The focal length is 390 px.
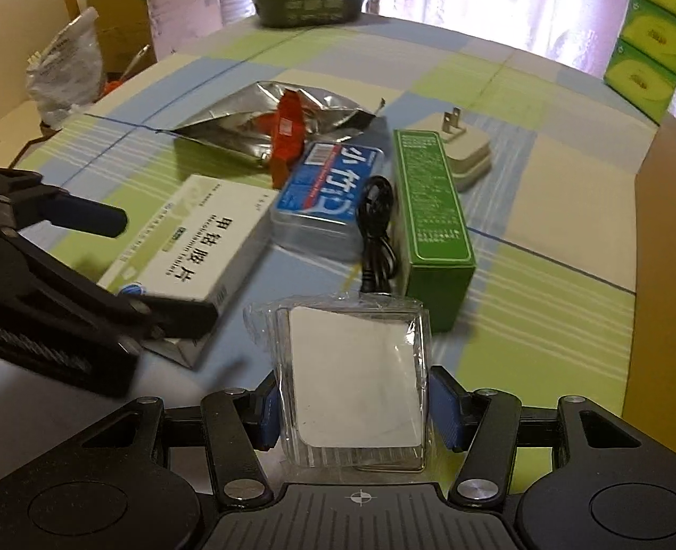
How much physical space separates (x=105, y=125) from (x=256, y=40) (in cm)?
25.3

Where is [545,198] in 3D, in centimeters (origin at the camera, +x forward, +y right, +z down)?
(28.1, 16.2, -6.1)

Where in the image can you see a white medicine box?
[197,251]

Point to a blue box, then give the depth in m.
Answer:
[327, 198], 0.233 m

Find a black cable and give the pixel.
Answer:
(378, 235)

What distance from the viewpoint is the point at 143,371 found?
7.53 inches

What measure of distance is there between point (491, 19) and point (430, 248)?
1.381 meters

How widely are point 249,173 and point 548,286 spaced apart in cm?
23.1

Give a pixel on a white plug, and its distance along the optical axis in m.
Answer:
(463,150), 0.271 m

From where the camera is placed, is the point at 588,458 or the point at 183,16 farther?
the point at 183,16

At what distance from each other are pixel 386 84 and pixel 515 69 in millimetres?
208

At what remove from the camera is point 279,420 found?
11.3cm

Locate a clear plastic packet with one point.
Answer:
(356, 379)

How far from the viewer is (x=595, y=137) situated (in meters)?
0.350

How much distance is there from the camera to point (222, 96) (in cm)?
38.5

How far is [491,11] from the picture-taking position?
1.096m

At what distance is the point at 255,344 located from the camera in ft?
0.671

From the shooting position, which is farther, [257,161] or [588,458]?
[257,161]

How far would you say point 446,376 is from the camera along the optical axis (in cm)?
11.8

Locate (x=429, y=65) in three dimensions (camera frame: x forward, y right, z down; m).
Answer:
(0.435, 0.110, -0.258)

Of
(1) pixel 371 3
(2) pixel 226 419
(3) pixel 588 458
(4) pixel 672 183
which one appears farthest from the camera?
(1) pixel 371 3

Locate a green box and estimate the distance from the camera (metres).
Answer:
(431,209), 0.189 metres

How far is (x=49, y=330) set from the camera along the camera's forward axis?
9.1cm
